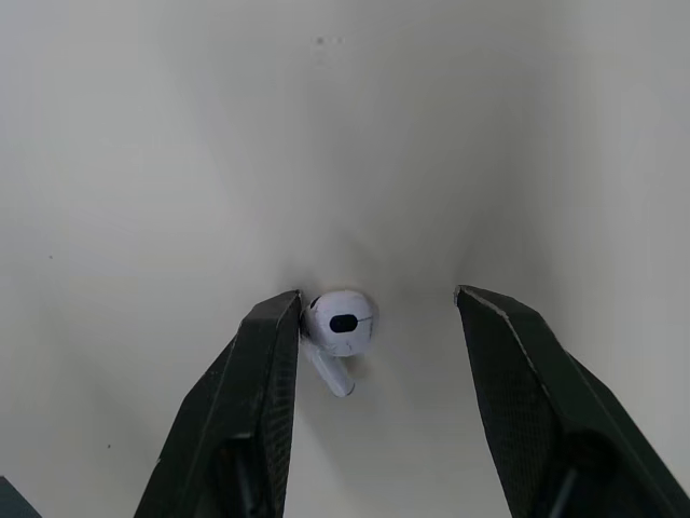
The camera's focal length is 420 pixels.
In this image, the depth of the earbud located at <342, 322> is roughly 9.4 centimetres.
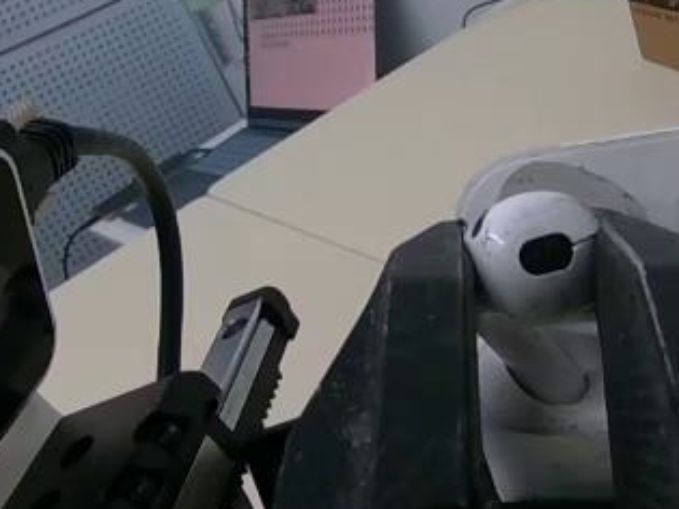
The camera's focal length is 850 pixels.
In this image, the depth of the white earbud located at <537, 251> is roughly 8.9 centimetres.
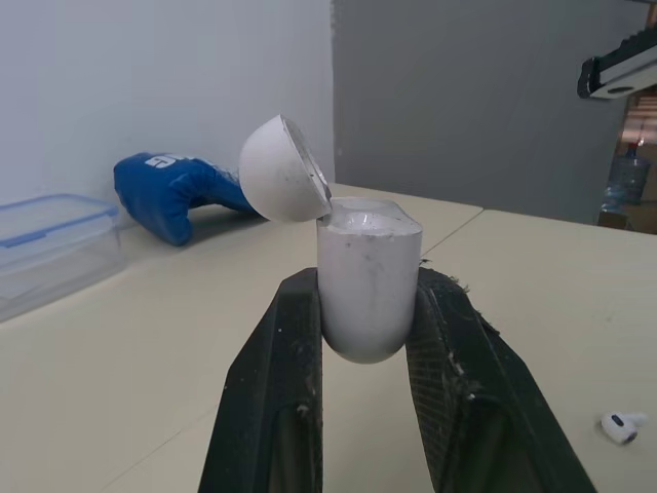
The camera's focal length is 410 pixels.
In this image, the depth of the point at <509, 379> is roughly 6.2 centimetres.
